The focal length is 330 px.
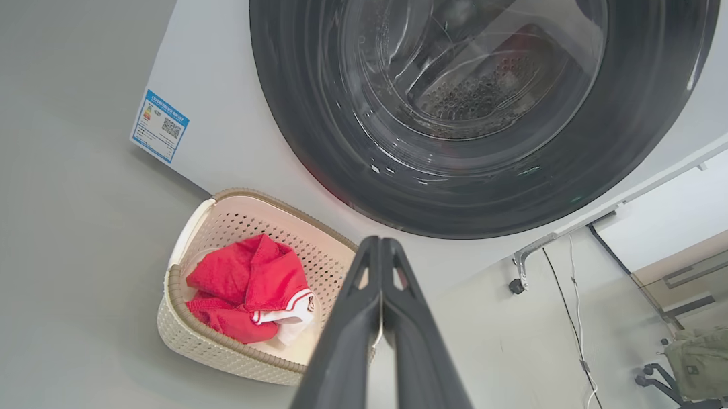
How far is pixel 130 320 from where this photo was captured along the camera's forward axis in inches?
16.16

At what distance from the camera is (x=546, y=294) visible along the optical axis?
1.382m

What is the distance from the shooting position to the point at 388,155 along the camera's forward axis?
1.403ft

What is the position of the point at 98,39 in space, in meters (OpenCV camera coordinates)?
(-0.491, -0.304, 0.604)

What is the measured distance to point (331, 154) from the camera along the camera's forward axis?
16.46 inches

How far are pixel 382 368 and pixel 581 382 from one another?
3.262ft

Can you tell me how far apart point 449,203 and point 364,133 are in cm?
14.3

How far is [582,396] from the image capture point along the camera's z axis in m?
1.088

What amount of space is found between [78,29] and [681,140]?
946mm

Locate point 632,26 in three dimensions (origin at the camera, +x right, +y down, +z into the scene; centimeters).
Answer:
(26.1, -17.4, 28.8)

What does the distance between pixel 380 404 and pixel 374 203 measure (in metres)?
0.355

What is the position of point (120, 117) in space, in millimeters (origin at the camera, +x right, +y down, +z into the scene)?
(-400, -144, 550)

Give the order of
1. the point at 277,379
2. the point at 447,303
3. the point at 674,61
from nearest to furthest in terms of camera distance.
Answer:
1. the point at 674,61
2. the point at 277,379
3. the point at 447,303

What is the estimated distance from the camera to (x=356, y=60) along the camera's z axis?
0.394 meters

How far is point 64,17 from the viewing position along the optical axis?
57.8 cm

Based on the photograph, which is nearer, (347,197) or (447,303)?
(347,197)

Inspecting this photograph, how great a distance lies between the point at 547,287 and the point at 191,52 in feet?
5.155

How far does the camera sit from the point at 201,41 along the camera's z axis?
39.2cm

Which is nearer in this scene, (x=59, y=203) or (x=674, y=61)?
(x=674, y=61)

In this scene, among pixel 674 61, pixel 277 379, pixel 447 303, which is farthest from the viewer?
pixel 447 303

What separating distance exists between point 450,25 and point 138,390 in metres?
0.541

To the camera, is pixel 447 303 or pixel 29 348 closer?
pixel 29 348

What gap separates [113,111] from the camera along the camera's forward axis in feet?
1.792
